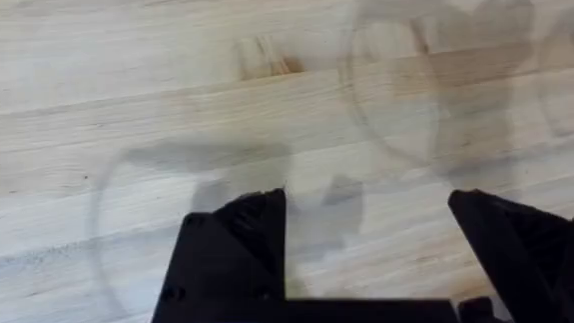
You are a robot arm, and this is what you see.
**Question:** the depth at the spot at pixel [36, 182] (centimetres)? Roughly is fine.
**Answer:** Somewhere near 36cm.

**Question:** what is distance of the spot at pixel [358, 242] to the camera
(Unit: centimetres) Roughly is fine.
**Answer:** Its depth is about 43cm.

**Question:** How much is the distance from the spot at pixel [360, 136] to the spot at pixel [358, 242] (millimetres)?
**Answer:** They're about 127mm apart.

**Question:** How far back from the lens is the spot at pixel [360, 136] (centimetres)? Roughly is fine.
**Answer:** Somewhere near 44cm.

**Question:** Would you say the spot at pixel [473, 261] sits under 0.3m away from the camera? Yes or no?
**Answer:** no

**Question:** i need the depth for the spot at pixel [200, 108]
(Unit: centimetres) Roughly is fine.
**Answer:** Maybe 40cm.

